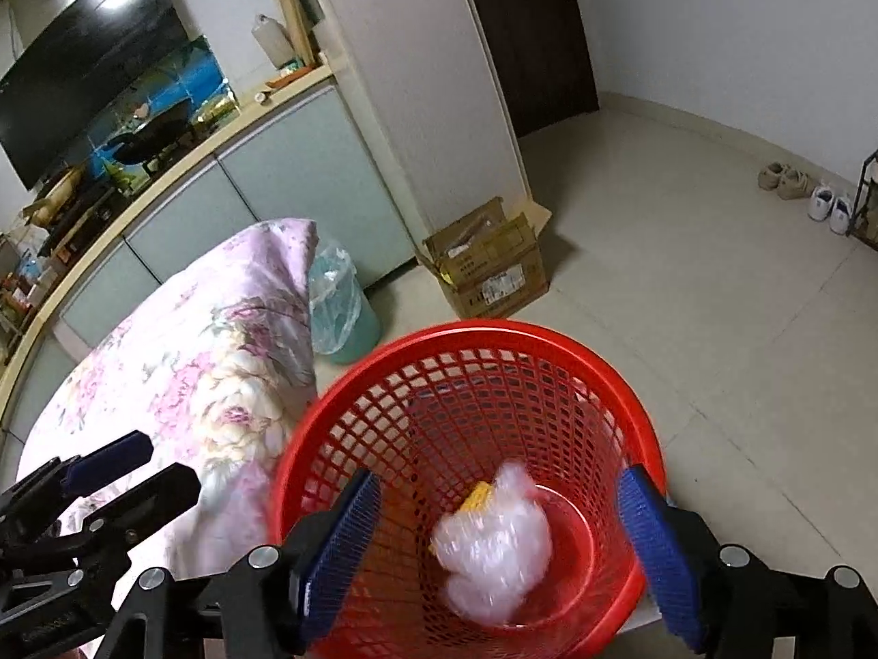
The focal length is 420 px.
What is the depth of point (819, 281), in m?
0.950
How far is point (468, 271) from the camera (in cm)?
101.6
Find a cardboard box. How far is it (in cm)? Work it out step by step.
Location: (486, 264)
Edges: (443, 291), (537, 235)
Apparent size = sqrt((537 - 443)**2 + (291 - 235)**2) = 109 px
True size ~ 28.1 cm
Depth = focal length * true size / apparent size = 420 * 28.1 / 109 = 108.3 cm
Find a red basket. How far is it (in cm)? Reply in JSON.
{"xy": [448, 403], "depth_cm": 28.2}
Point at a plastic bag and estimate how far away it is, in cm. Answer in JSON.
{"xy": [497, 548], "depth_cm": 27.6}
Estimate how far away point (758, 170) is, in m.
1.315
